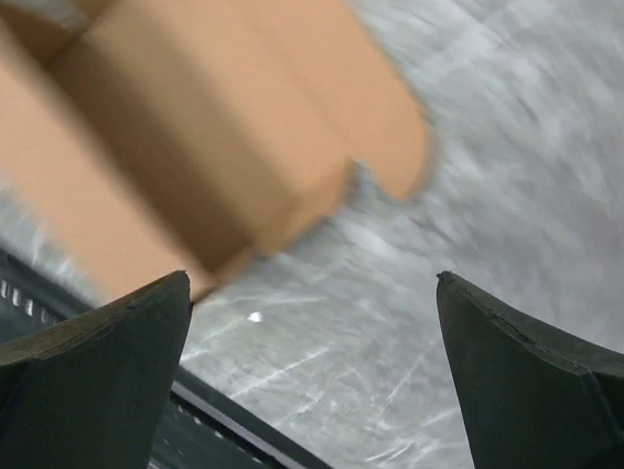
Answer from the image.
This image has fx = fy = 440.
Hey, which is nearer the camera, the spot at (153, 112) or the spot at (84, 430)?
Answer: The spot at (84, 430)
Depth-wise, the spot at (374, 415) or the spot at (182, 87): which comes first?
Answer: The spot at (182, 87)
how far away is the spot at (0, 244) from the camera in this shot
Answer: 34 centimeters
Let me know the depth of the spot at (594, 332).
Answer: 28 centimeters
